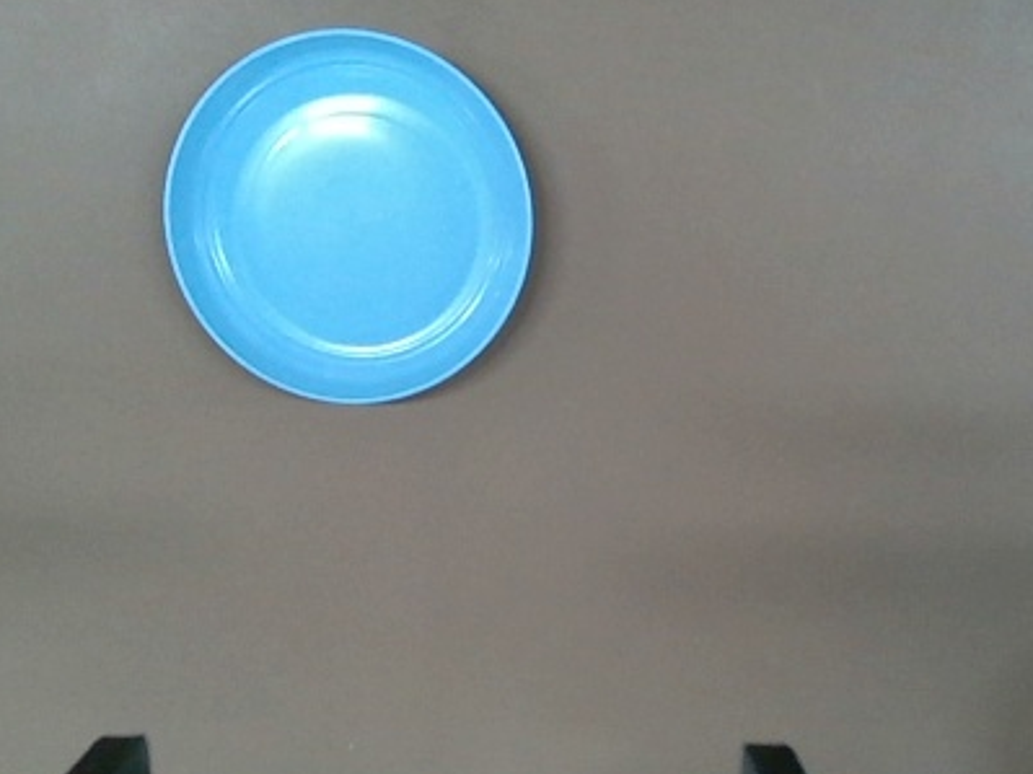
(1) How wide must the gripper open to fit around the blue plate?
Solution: 20 centimeters wide.
